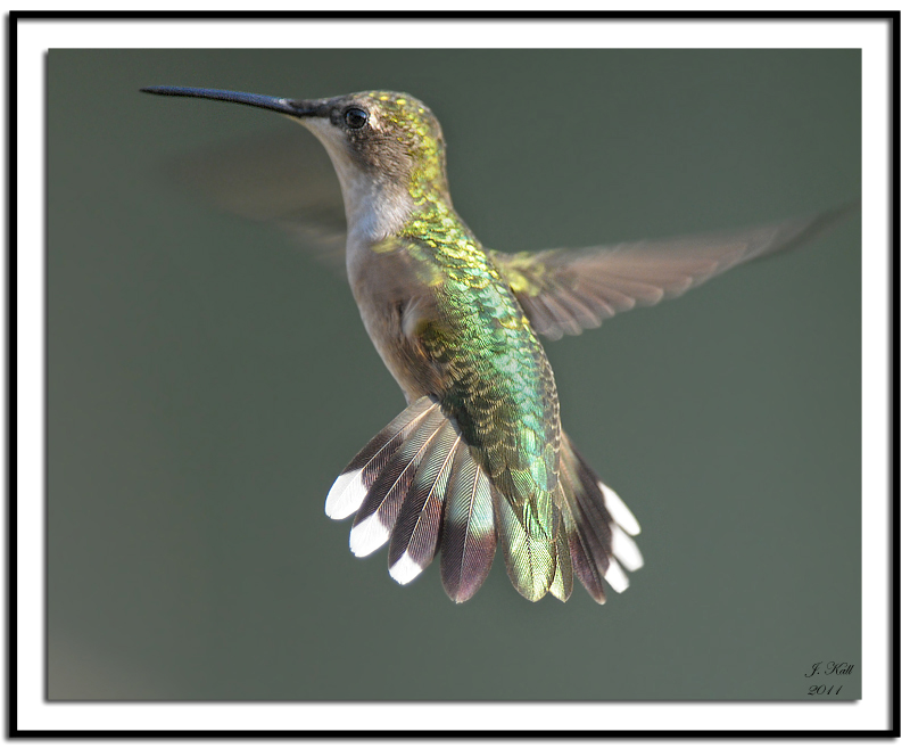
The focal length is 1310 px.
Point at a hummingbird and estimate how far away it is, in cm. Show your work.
Location: (484, 360)
Endpoints: (398, 92), (563, 599)
Apparent size = √((563 − 398)² + (599 − 92)²) = 533 px
True size ≈ 7.0 cm
Distance = focal length × true size ÷ apparent size = 1310 × 7.0 ÷ 533 = 17.2 cm
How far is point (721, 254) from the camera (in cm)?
17.2
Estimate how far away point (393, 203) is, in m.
0.17
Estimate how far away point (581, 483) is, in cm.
19.4
